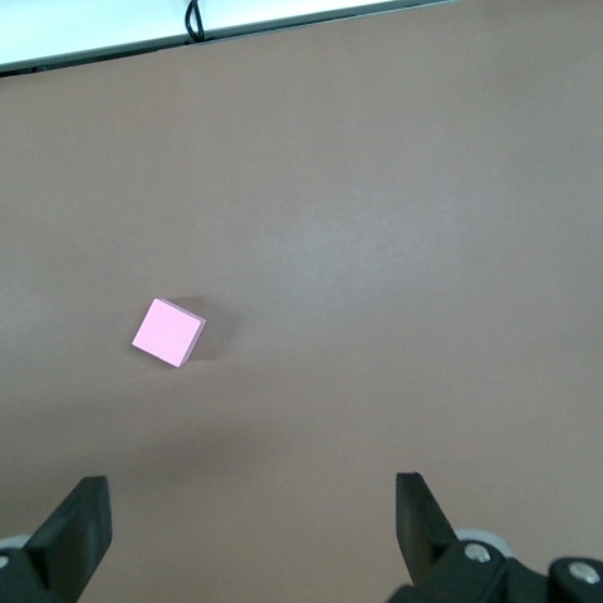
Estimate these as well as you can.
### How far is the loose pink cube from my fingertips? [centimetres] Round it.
41 cm.

